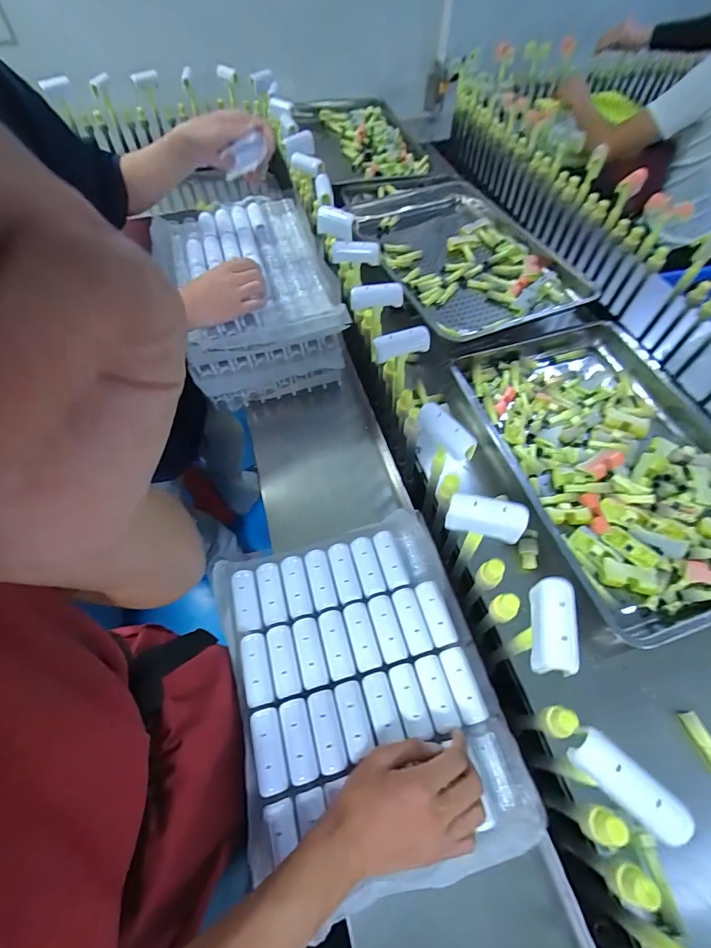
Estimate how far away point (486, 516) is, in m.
0.41
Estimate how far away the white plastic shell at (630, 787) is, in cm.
29.6
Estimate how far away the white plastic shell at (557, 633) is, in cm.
35.9
